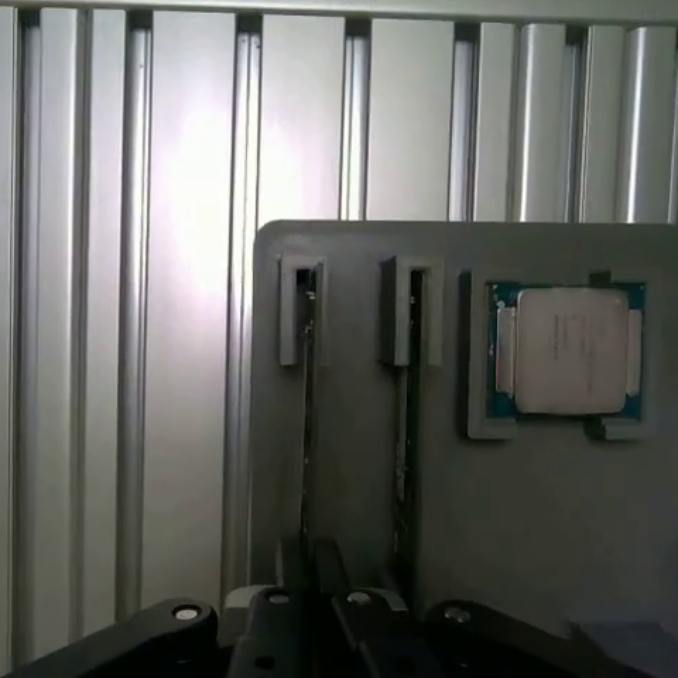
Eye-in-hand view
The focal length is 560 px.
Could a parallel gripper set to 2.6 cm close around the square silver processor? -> no
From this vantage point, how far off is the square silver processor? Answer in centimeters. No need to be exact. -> 18
